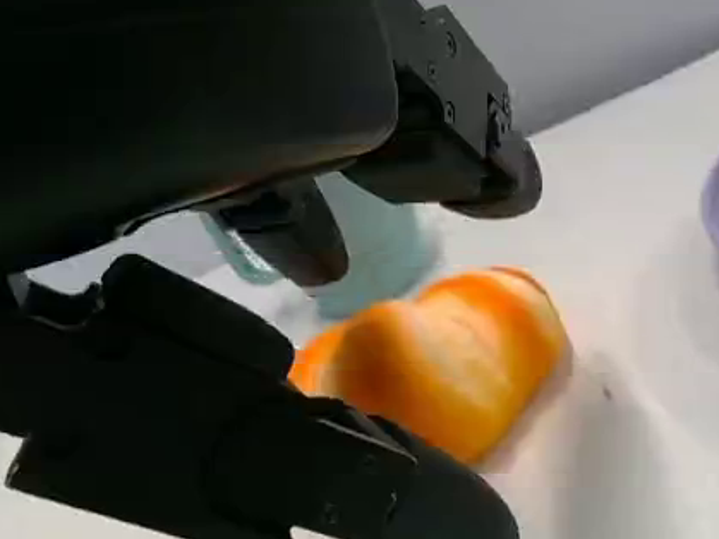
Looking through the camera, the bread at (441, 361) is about 0.202 m away.
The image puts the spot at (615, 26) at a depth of 0.438 m.
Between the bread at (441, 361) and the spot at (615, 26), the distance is 0.332 m.
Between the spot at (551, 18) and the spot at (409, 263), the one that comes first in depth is the spot at (409, 263).
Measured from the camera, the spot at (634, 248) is 0.263 m away.
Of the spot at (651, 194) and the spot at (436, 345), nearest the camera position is the spot at (436, 345).
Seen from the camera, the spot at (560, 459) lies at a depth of 0.188 m.
